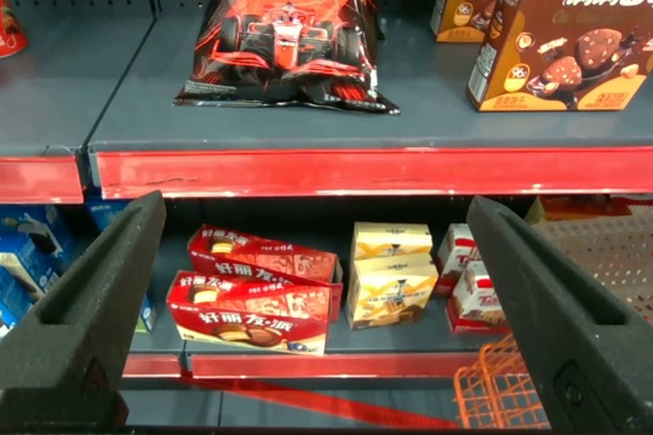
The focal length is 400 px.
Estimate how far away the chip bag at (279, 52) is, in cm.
37.1
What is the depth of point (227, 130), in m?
0.365
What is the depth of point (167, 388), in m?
0.722
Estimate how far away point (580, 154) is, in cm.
37.1
